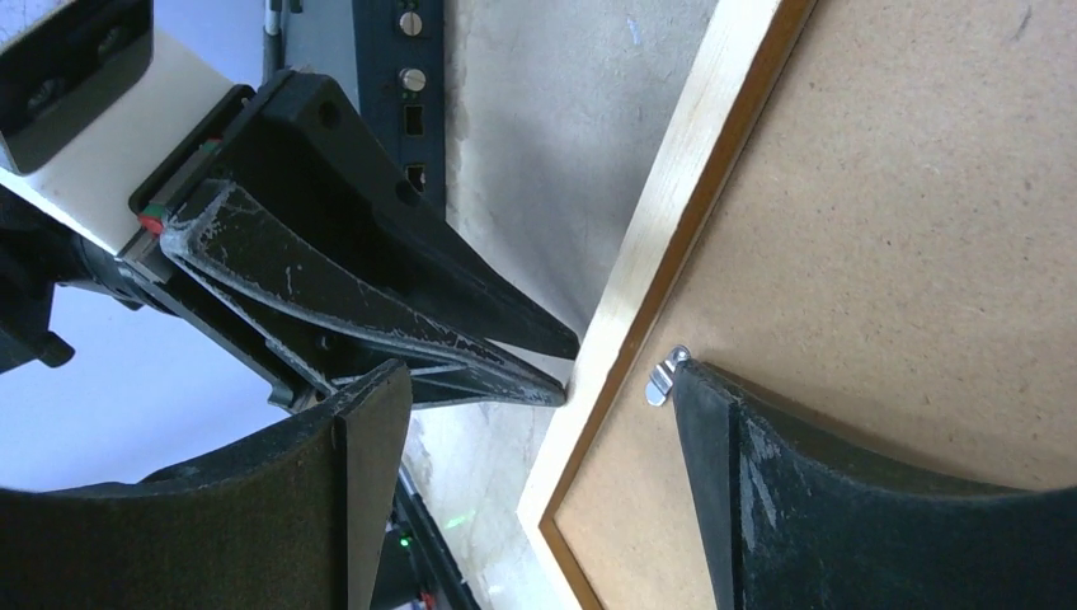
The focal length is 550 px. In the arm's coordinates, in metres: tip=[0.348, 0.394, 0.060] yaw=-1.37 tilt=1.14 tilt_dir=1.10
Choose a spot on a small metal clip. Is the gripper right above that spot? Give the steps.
Small metal clip: pixel (659, 384)
Spot straight below the gripper: (635, 349)
Error right in the image ~ 0.007 m
Error up in the image ~ -0.010 m
Image right, in the arm's axes = (cos(yaw), sin(yaw)) = (cos(-1.37), sin(-1.37)) = (0.199, -0.980)
Image up, in the arm's axes = (-sin(yaw), cos(yaw)) = (0.980, 0.199)
Move = error right * image right + error up * image up = 0.007 * (0.199, -0.980) + (-0.010) * (0.980, 0.199) = (-0.008, -0.009) m
Target = tip + move = (0.348, 0.394) + (-0.008, -0.009) = (0.340, 0.385) m
Distance to move = sqrt((-0.008)**2 + (-0.009)**2) = 0.012 m
Lined up (within 0.02 m)? 0.012 < 0.02, so yes
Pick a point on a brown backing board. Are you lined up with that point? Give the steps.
Brown backing board: pixel (873, 292)
Spot straight below the gripper: (635, 349)
Error right in the image ~ 0.064 m
Error up in the image ~ 0.031 m
Image right, in the arm's axes = (cos(yaw), sin(yaw)) = (cos(-1.37), sin(-1.37)) = (0.199, -0.980)
Image up, in the arm's axes = (-sin(yaw), cos(yaw)) = (0.980, 0.199)
Move = error right * image right + error up * image up = 0.064 * (0.199, -0.980) + 0.031 * (0.980, 0.199) = (0.043, -0.057) m
Target = tip + move = (0.348, 0.394) + (0.043, -0.057) = (0.391, 0.337) m
Distance to move = sqrt(0.043**2 + (-0.057)**2) = 0.071 m
Lined up (within 0.02 m)? 0.071 >= 0.02, so no
